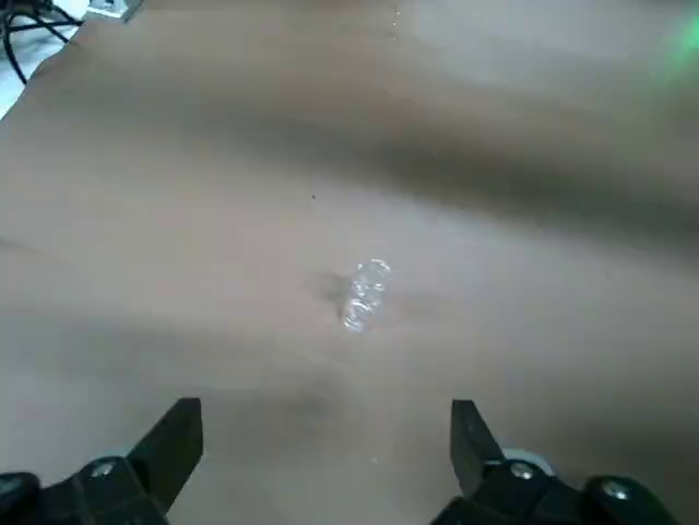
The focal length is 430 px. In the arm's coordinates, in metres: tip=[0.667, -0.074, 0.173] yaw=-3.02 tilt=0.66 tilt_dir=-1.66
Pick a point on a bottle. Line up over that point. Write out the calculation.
Bottle: pixel (369, 281)
Spot straight below the gripper: (305, 455)
Offset right in the image ~ 0.049 m
Offset up in the image ~ 0.143 m
Image right, in the arm's axes = (cos(yaw), sin(yaw)) = (cos(-3.02), sin(-3.02)) = (-0.993, -0.121)
Image up, in the arm's axes = (-sin(yaw), cos(yaw)) = (0.121, -0.993)
Move = offset right * image right + offset up * image up = 0.049 * (-0.993, -0.121) + 0.143 * (0.121, -0.993) = (-0.031, -0.148) m
Target = tip + move = (0.667, -0.074) + (-0.031, -0.148) = (0.636, -0.222) m
Length of the move = sqrt((-0.031)**2 + (-0.148)**2) = 0.151 m
Lined up before the move (within 0.02 m)? 0.151 >= 0.02, so no
